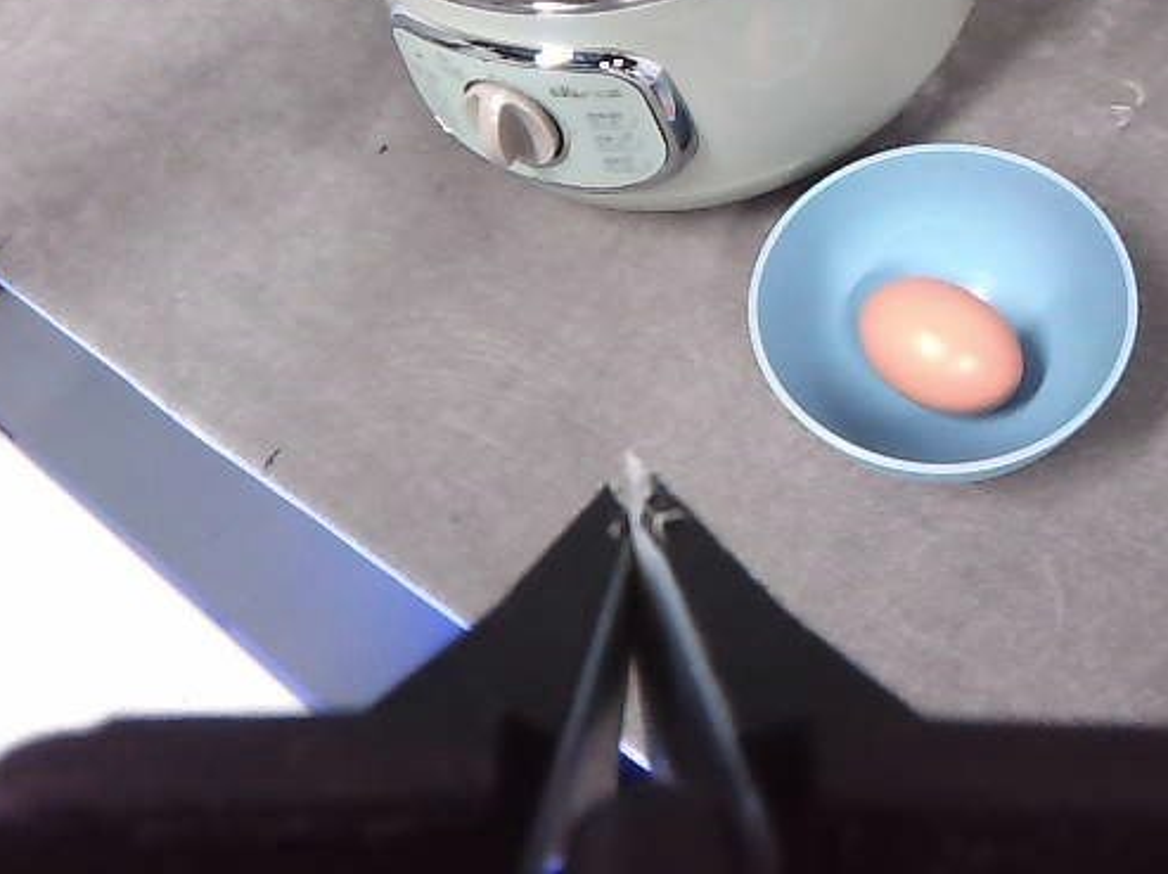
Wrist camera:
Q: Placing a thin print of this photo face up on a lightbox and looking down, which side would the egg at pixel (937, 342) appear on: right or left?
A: right
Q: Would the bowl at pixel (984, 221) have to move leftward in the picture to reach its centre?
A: yes
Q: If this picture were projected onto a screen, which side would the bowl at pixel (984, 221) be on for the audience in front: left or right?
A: right
